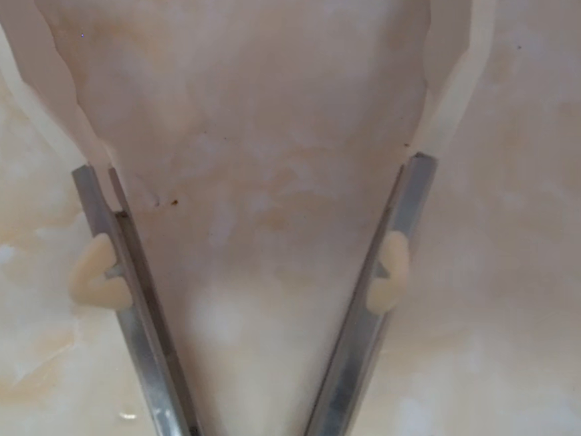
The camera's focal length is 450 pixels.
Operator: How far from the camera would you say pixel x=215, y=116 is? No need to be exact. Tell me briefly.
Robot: About 0.14 m from the camera.
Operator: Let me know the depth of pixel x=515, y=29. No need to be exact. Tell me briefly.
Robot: 0.15 m or so.
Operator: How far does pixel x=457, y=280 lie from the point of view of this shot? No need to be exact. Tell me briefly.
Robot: Roughly 0.15 m.
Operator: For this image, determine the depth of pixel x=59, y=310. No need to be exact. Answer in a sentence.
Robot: Its depth is about 0.14 m.
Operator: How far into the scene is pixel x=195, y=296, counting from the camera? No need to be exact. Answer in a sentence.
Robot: Its depth is about 0.14 m.
